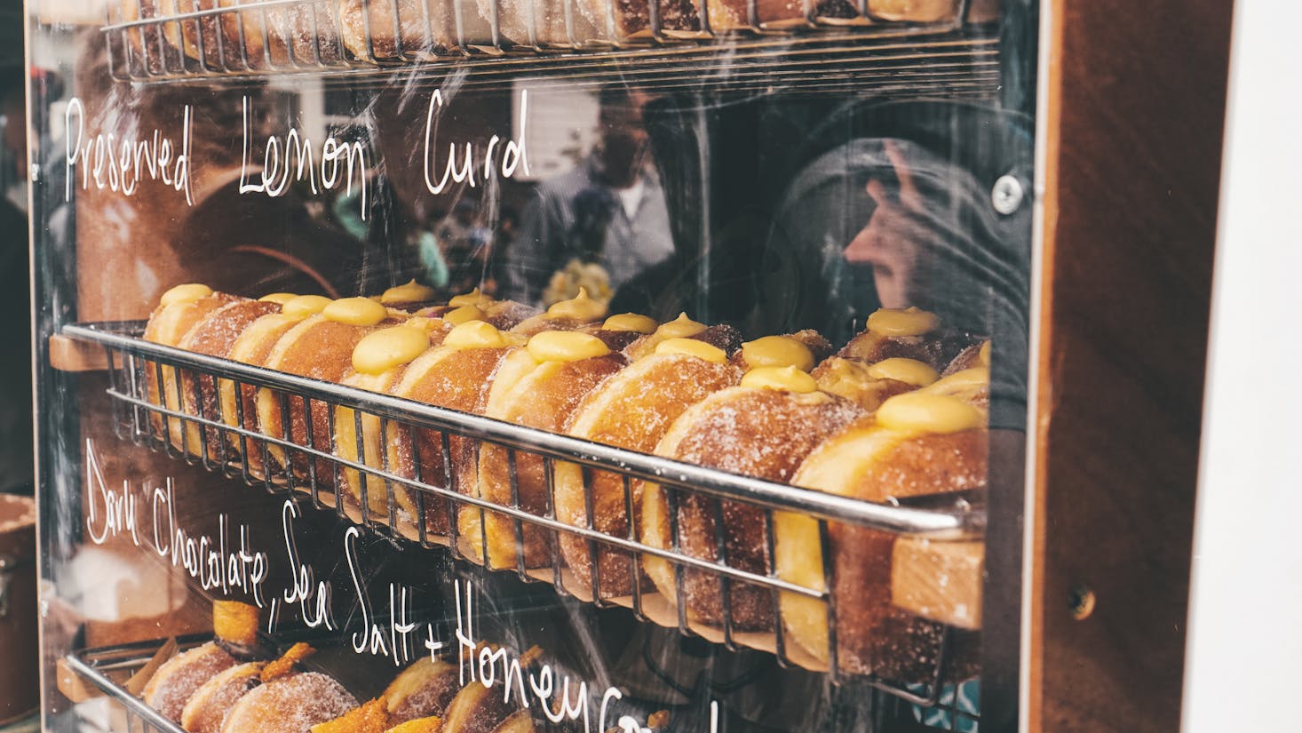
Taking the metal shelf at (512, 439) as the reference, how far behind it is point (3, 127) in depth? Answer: 52.8 centimetres
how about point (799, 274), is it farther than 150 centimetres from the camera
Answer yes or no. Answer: No
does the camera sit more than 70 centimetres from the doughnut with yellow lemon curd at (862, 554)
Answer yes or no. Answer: No
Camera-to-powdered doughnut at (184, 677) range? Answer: 87.4 centimetres
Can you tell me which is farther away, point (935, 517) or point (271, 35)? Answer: Point (271, 35)
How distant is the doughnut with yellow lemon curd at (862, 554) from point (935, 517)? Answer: 4.1 centimetres
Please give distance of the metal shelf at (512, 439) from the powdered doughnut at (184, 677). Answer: 38.8 centimetres
